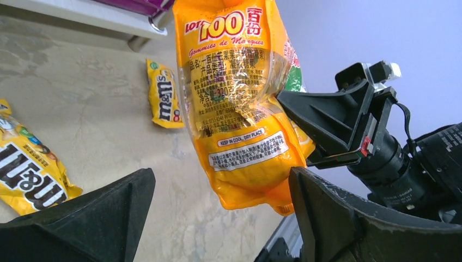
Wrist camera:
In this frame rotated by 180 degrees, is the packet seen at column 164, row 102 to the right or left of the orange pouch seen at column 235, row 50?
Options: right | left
right
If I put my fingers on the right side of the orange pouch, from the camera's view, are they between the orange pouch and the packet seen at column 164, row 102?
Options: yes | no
no
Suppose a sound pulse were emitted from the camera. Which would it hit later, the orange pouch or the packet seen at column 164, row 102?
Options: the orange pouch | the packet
the packet
